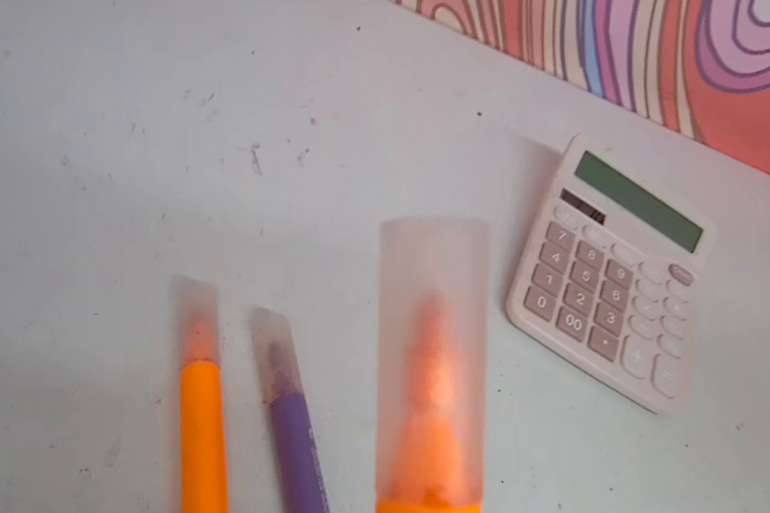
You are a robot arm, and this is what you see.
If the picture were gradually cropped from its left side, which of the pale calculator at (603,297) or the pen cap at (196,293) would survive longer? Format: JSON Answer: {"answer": "the pale calculator"}
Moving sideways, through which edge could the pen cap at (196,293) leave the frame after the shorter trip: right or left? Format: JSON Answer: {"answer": "left"}
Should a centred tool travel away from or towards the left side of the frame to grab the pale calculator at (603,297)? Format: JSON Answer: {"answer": "away from"}
